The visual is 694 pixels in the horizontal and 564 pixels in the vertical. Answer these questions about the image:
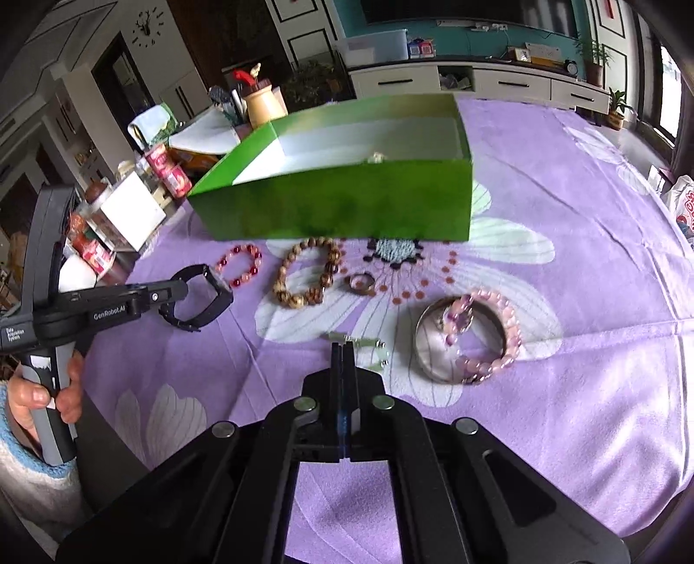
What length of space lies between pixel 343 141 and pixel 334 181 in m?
0.216

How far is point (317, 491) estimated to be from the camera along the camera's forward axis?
0.115 meters

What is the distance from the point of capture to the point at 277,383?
0.554ft

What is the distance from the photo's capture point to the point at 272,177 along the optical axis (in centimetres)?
19.7

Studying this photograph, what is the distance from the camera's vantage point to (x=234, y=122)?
46.5cm

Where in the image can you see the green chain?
[369,342]

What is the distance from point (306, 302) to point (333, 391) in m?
0.121

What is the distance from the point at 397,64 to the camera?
129.3 centimetres

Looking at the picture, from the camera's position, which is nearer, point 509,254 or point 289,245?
point 509,254

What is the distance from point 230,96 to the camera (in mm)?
450

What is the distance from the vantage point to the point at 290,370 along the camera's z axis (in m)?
0.173

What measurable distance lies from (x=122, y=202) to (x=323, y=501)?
1.699 feet

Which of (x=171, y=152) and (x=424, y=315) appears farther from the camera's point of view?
(x=171, y=152)

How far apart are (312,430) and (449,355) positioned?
0.101 m

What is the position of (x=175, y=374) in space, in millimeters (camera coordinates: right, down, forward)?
(-150, 82, 194)

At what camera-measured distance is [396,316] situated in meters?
0.178

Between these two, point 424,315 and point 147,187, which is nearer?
point 424,315

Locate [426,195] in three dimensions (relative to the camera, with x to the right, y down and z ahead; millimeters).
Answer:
(58, -61, 175)
